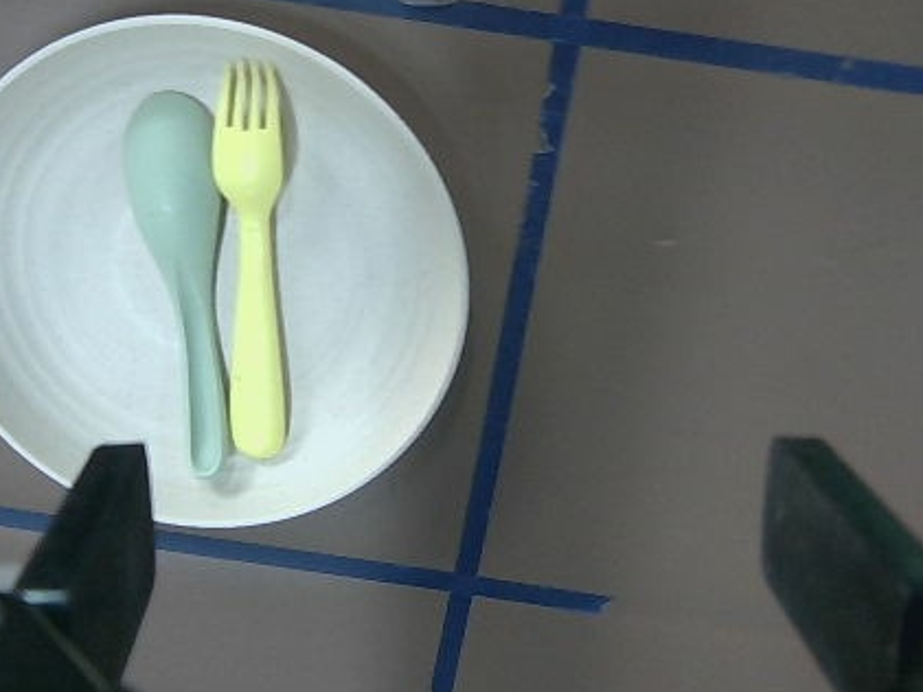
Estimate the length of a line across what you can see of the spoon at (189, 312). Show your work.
Physical span ≈ 14.8 cm
Opposite edges: (161, 92), (210, 474)
Apparent span = sqrt((210 - 161)^2 + (474 - 92)^2) = 385 px
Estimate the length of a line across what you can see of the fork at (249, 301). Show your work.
Physical span ≈ 15.3 cm
Opposite edges: (246, 62), (252, 456)
Apparent span = sqrt((252 - 246)^2 + (456 - 62)^2) = 394 px
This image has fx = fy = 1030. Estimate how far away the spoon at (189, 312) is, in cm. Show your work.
Distance = focal length * physical span / apparent span = 1030 * 14.8 / 385 = 39.6 cm
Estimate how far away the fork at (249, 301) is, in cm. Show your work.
Distance = focal length * physical span / apparent span = 1030 * 15.3 / 394 = 40.0 cm
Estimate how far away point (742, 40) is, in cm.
36.5
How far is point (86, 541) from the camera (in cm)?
11.6
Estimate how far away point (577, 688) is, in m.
0.450
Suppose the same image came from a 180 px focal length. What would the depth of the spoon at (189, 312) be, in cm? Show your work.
Distance = focal length * physical span / apparent span = 180 * 14.8 / 385 = 6.9 cm
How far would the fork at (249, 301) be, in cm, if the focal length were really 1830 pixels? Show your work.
Distance = focal length * physical span / apparent span = 1830 * 15.3 / 394 = 71.1 cm
